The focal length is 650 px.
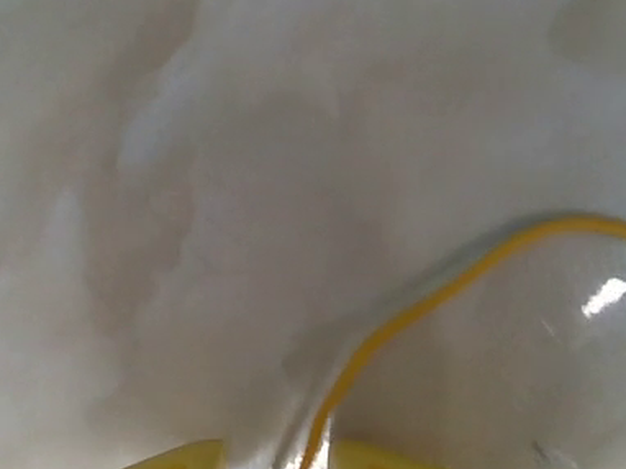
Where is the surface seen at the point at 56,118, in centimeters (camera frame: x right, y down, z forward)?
(-3.4, -1.5, 8.3)

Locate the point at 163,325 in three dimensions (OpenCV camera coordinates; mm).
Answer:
(-21, 13, 91)

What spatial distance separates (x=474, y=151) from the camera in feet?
0.261

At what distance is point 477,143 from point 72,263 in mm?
57

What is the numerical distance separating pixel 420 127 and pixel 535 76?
1.4 centimetres

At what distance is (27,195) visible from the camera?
0.086m

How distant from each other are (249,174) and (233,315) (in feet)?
0.066

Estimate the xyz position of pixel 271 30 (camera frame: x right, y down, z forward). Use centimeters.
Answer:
(-0.5, -2.4, 7.7)

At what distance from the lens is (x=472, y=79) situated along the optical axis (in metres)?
0.077

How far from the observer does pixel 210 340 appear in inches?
3.58

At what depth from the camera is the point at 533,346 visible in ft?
0.285

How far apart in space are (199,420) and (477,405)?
0.040m

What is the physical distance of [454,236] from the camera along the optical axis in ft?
0.272

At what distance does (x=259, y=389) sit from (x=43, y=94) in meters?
0.050

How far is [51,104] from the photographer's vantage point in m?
0.082

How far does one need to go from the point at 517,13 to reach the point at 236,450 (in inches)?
2.78

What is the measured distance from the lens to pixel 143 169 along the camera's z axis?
8.4 cm

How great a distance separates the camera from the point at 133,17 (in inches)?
3.06
